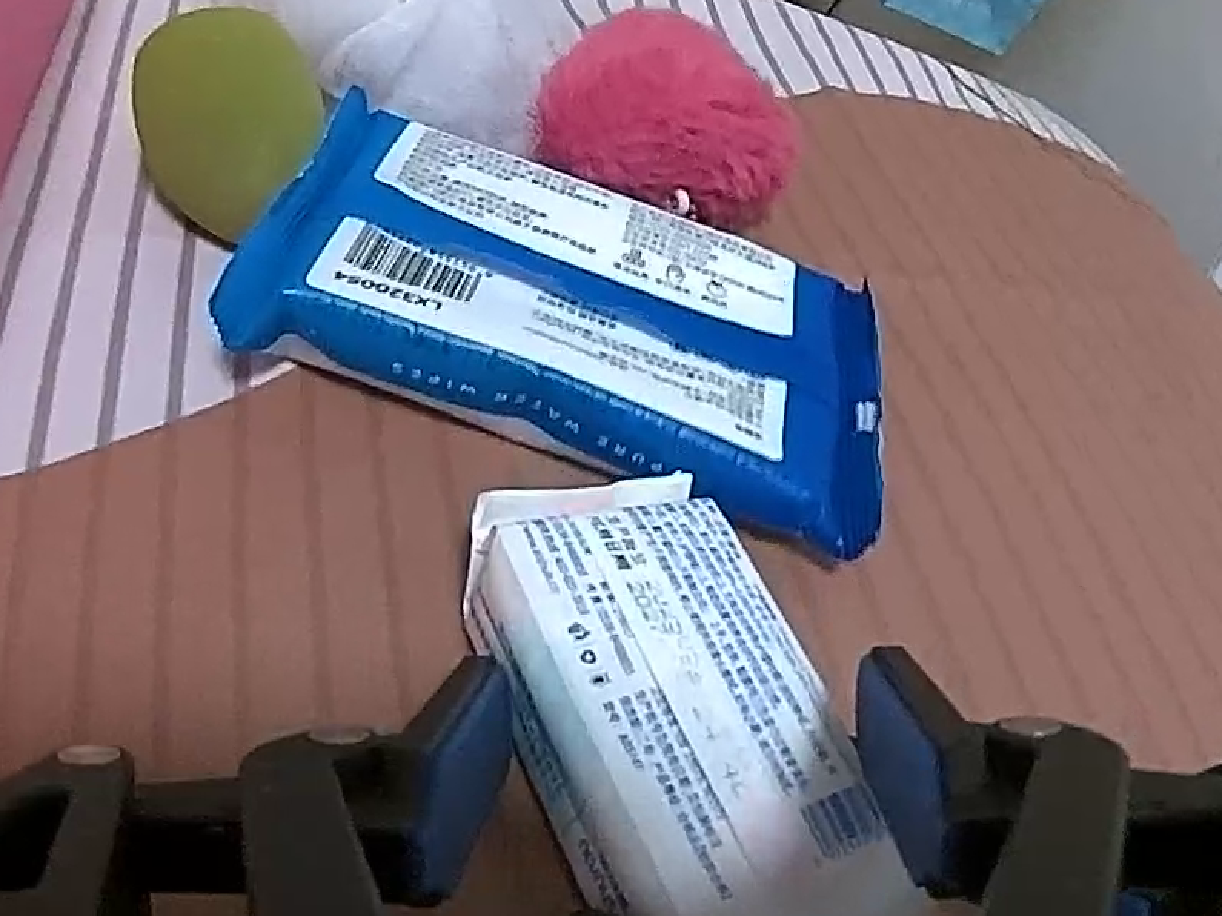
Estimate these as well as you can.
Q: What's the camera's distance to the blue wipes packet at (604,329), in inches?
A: About 8.5 in.
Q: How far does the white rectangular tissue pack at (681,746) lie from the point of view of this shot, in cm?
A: About 14.8 cm.
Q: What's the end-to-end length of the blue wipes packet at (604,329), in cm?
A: About 12.6 cm.
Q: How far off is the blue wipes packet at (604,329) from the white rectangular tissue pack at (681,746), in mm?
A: About 92 mm.
